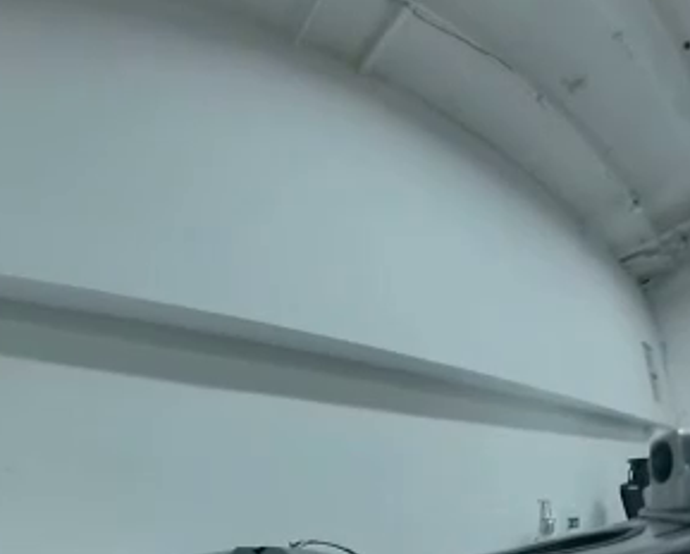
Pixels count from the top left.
**Question:** Point (538, 500) vs point (385, 435), which is nearer the lens?
**Answer:** Point (385, 435).

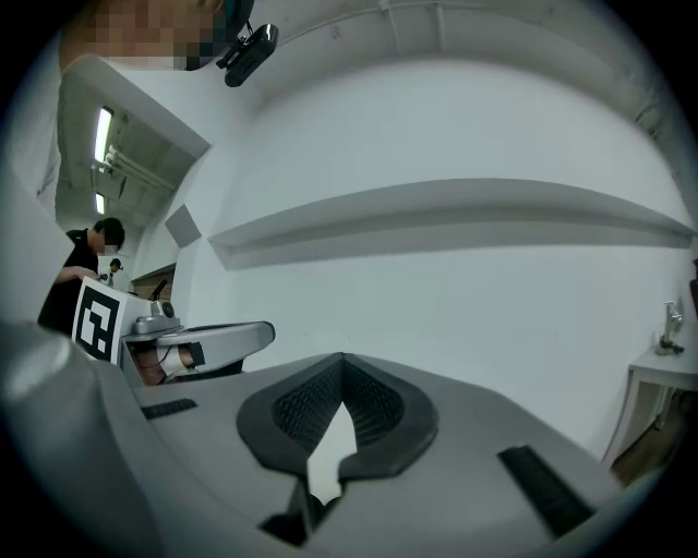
**Question:** Point (206, 195) vs point (484, 348), which is nearer the lens?
**Answer:** Point (484, 348).

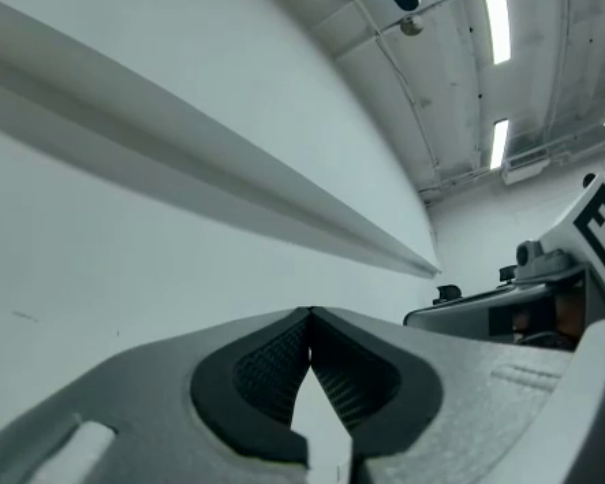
**Question:** Point (362, 196) vs point (242, 22), which is nearer the lens?
**Answer:** Point (242, 22).

